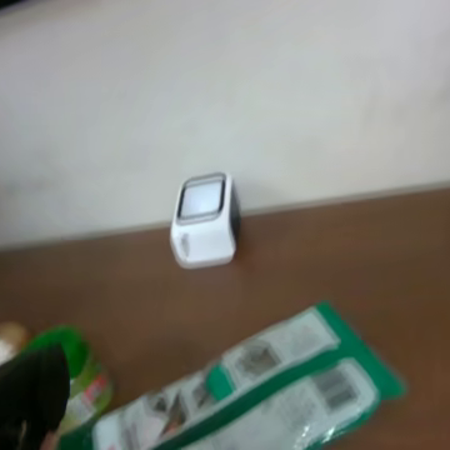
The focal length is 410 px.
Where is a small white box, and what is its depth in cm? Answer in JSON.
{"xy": [204, 231], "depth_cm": 57.2}
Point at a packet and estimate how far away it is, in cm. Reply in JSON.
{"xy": [295, 386], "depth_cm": 35.7}
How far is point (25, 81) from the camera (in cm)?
65.3
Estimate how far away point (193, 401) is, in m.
0.375
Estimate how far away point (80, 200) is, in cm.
76.4
